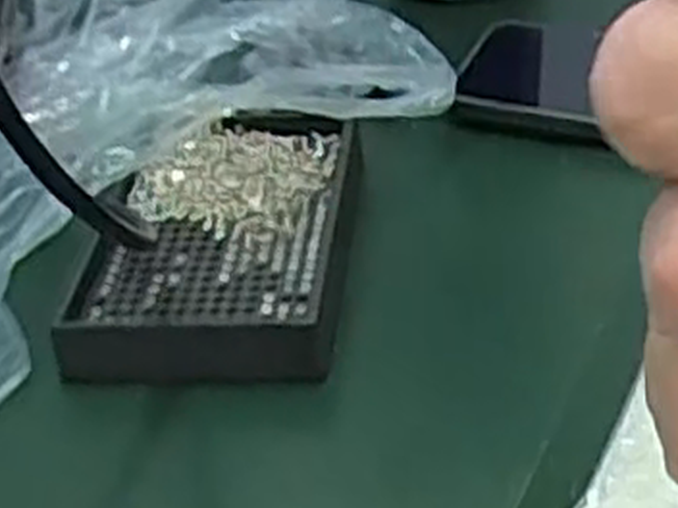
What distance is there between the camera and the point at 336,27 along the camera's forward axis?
570 millimetres

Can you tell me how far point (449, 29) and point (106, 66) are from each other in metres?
0.20

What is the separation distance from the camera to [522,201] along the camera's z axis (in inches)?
18.81

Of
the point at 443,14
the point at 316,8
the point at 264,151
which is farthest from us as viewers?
the point at 443,14

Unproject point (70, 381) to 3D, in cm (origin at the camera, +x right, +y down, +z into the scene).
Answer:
(-9.1, 4.4, 43.7)

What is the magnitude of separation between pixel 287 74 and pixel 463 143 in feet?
0.31

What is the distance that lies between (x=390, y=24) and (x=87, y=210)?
250 mm

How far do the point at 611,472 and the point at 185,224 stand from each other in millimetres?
192

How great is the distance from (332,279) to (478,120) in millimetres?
127

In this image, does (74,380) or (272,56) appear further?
(272,56)

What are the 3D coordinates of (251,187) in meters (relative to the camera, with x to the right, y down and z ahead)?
(-0.034, -0.026, 0.492)

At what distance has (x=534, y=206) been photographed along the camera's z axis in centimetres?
47.0

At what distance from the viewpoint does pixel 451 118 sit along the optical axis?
0.54m

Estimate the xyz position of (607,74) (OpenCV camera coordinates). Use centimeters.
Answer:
(3.0, -2.0, 14.0)

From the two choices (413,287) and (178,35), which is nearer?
(413,287)

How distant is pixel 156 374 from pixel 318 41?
0.21 metres

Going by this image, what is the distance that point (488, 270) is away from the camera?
454 millimetres

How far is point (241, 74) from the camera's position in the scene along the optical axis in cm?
59.4

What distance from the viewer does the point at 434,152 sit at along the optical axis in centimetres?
52.7

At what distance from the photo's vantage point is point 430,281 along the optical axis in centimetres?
45.6

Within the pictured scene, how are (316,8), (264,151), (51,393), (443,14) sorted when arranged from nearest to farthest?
(51,393) < (264,151) < (316,8) < (443,14)

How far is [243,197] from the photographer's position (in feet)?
1.60

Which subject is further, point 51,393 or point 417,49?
point 417,49
